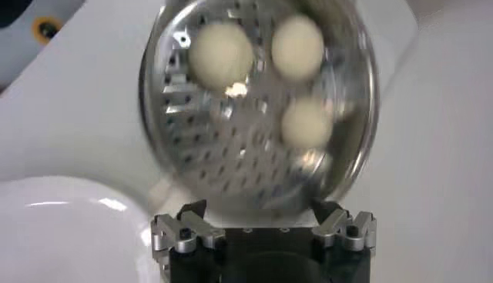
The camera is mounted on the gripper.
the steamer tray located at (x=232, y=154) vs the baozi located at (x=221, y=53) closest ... the baozi
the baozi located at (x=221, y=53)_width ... 7.3 centimeters
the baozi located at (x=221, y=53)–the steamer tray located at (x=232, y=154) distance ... 12.6 centimeters
